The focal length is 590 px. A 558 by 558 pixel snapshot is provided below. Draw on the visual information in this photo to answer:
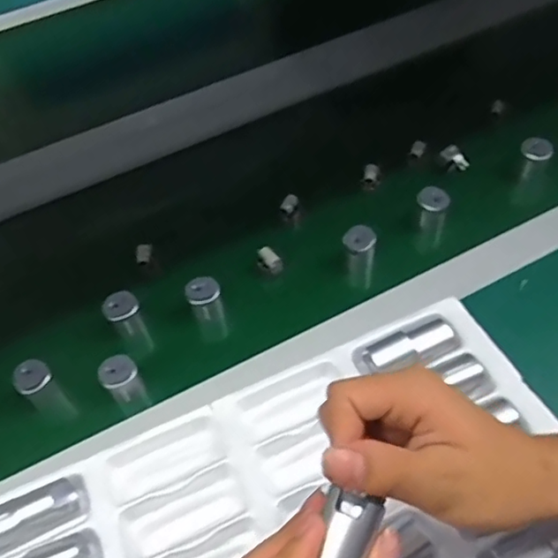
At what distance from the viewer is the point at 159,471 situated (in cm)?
45.6

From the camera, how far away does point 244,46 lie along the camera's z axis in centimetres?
164.4

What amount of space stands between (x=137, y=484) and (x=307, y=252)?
287 millimetres

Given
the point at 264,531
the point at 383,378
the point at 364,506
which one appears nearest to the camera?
the point at 364,506

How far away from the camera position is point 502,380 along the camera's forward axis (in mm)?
473

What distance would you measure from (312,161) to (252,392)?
0.78 m

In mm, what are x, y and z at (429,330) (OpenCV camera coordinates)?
(124, 43, 488)

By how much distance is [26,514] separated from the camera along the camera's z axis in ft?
1.39

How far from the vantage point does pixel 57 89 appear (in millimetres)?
1622

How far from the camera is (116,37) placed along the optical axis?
1.54 m

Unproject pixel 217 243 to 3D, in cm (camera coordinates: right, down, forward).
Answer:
(-11.4, -6.7, 110.2)

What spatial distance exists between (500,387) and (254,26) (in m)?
1.39

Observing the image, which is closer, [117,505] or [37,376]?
[117,505]

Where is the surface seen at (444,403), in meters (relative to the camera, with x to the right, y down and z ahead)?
(0.083, 0.062, 0.295)

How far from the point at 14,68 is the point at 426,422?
1590 millimetres

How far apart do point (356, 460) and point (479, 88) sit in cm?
119.1

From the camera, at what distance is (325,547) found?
261mm

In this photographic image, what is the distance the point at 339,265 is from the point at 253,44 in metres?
1.22

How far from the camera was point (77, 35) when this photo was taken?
150.2 centimetres

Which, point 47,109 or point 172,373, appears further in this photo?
point 47,109

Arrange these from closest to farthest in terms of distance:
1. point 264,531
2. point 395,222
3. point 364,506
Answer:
point 364,506 < point 264,531 < point 395,222

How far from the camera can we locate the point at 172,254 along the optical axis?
1.08m

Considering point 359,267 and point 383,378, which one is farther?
point 359,267
